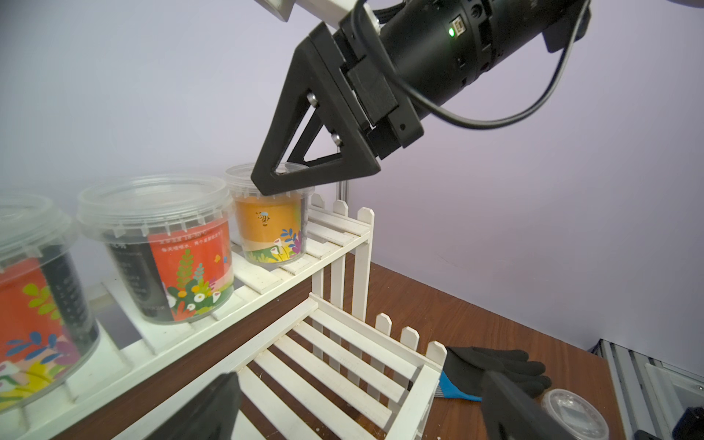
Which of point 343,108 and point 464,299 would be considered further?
point 464,299

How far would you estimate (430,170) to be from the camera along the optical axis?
62.8 cm

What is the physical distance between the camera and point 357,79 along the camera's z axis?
126 mm

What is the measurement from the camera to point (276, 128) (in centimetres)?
14.4

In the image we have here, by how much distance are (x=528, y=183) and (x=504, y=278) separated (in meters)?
0.214

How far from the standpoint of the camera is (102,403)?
111mm

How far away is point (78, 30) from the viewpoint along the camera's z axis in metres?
0.316

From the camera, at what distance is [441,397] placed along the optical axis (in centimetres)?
40.4

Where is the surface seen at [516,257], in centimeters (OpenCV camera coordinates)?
(38.0, 4.0, 57.3)

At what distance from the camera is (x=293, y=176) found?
154 millimetres

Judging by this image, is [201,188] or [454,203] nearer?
[201,188]

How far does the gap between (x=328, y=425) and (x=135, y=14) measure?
1.825ft

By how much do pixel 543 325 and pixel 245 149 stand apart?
777mm

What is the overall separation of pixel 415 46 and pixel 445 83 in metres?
0.026

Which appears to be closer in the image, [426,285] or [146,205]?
[146,205]

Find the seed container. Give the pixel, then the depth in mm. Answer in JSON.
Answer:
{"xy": [272, 228], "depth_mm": 179}

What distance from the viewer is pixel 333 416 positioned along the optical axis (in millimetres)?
247

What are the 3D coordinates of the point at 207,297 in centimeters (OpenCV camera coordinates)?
(-8.4, 3.2, 14.3)
